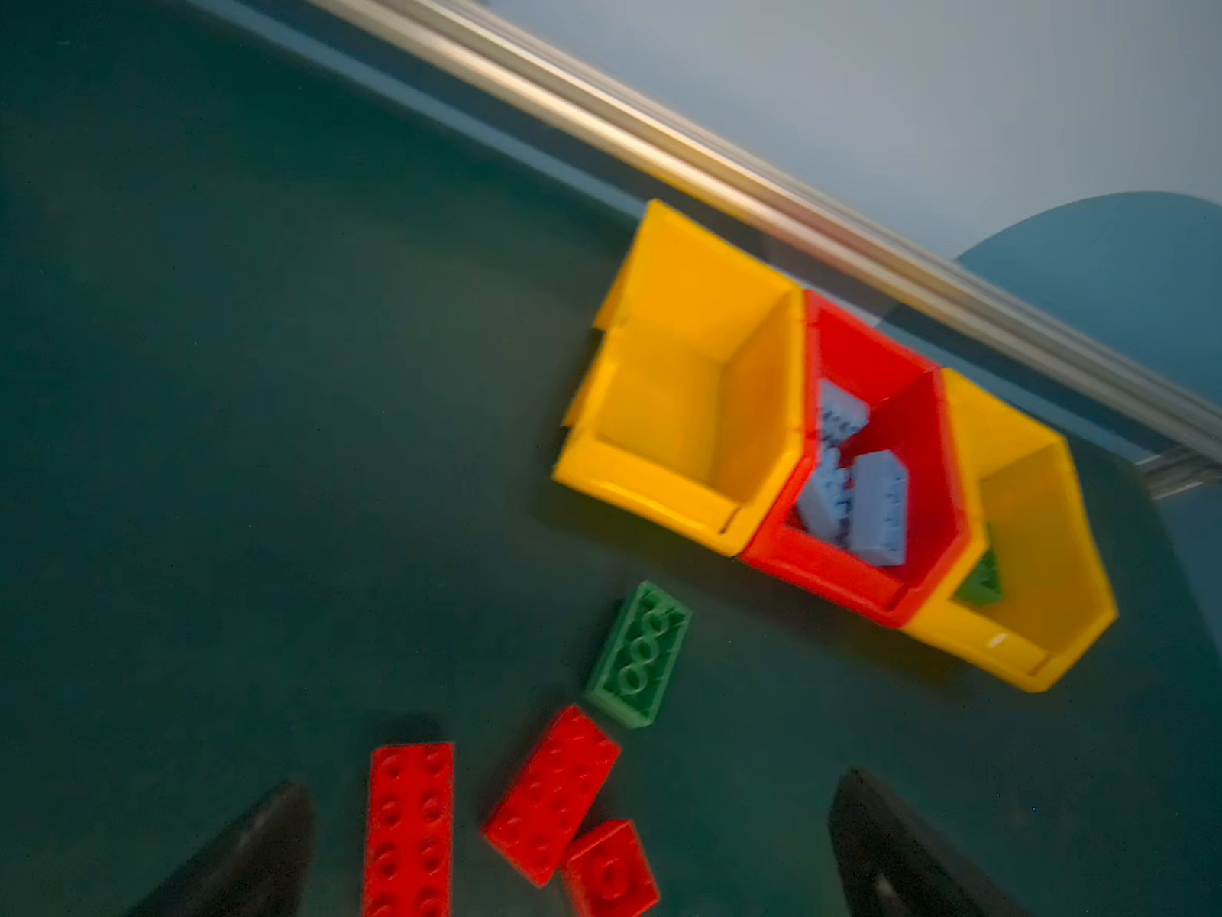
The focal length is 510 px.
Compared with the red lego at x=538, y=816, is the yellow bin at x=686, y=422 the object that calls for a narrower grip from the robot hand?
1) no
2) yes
1
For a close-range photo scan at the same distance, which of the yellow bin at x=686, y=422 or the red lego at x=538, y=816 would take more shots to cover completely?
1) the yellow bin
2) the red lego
1
